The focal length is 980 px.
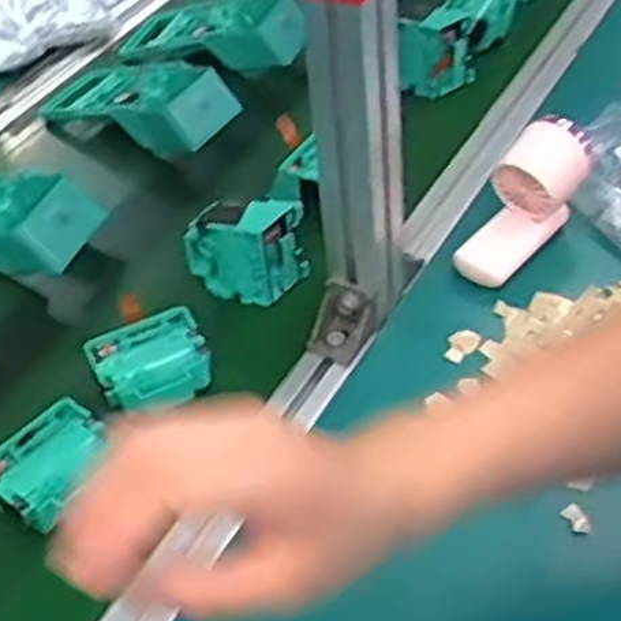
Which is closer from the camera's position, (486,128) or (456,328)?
(456,328)

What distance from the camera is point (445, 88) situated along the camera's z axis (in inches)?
35.87

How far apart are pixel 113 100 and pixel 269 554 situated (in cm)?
64.0

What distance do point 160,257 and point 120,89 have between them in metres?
0.21

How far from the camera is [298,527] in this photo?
34.7 centimetres

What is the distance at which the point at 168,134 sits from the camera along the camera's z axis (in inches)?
33.84

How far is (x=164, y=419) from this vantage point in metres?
0.36

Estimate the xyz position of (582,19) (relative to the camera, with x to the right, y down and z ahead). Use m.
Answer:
(0.284, -0.304, 1.018)

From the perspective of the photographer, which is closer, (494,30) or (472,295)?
(472,295)

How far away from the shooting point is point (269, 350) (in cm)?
77.1

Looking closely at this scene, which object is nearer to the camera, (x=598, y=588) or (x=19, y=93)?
(x=598, y=588)

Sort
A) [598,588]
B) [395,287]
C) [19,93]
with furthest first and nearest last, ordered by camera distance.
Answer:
[19,93]
[395,287]
[598,588]

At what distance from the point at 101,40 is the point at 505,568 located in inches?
26.56

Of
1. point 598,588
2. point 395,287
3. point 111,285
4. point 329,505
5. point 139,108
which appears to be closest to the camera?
point 329,505

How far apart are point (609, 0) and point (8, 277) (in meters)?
0.68

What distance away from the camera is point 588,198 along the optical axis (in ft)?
2.48

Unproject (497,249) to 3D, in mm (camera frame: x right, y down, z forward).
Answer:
(140, -46, 731)

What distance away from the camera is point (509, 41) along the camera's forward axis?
97.3 centimetres

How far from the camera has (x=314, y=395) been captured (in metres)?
0.70

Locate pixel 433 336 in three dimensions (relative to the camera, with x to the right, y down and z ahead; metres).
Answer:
(0.090, 0.019, 0.714)

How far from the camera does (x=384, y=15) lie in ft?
1.82

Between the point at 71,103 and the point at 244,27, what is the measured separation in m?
0.18

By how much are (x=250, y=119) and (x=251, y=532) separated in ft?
2.14
